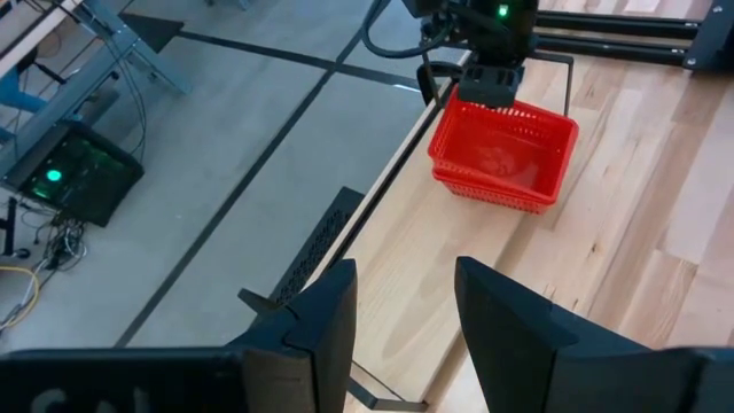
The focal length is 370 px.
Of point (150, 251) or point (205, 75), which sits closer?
point (150, 251)

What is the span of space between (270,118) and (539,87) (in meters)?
1.906

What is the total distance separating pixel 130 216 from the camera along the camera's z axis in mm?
2347

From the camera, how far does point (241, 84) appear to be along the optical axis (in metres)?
2.589

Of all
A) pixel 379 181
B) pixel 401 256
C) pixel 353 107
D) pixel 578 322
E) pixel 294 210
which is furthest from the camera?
pixel 353 107

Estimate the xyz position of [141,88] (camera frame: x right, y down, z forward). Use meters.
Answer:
(-1.917, -1.017, 3.078)

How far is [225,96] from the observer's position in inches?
101.71

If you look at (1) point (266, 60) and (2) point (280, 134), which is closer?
(2) point (280, 134)

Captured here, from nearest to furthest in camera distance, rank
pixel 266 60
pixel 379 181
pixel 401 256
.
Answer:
pixel 401 256 < pixel 379 181 < pixel 266 60

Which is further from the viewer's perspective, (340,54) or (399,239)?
(340,54)

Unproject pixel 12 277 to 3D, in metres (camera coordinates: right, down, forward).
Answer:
(-2.436, 0.452, 2.497)

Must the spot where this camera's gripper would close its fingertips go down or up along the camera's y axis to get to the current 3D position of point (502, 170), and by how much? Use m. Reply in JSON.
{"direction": "up", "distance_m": 0.073}

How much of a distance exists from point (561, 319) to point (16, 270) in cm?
345.5

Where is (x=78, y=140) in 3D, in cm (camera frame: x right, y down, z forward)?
(-178.4, -42.7, 224.3)

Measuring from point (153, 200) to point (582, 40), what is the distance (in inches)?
96.22

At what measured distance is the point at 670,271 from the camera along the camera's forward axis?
1.427 feet

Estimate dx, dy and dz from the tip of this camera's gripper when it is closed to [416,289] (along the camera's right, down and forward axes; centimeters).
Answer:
(5.1, 8.6, 38.2)

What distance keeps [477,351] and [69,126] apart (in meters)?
2.828

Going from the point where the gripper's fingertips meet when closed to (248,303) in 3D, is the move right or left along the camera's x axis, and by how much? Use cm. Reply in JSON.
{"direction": "left", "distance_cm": 14.8}

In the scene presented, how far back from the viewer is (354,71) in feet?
7.175

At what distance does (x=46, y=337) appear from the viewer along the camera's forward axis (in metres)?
2.094

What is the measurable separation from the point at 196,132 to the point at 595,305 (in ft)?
8.536

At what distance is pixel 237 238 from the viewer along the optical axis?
6.235 ft

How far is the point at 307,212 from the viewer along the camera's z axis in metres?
1.800

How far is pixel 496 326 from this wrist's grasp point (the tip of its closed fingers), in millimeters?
36

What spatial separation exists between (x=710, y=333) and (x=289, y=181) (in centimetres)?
176.5

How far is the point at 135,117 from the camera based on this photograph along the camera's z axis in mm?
2816
